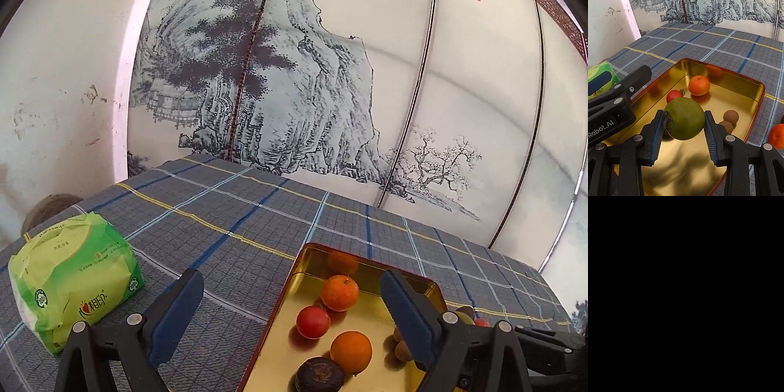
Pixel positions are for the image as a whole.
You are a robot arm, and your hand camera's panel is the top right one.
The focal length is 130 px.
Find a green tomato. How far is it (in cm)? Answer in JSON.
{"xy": [685, 118], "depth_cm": 10.0}
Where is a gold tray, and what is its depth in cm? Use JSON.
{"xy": [758, 93], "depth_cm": 19.7}
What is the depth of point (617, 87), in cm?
9.5
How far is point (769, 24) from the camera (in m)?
0.451
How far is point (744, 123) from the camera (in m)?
0.189
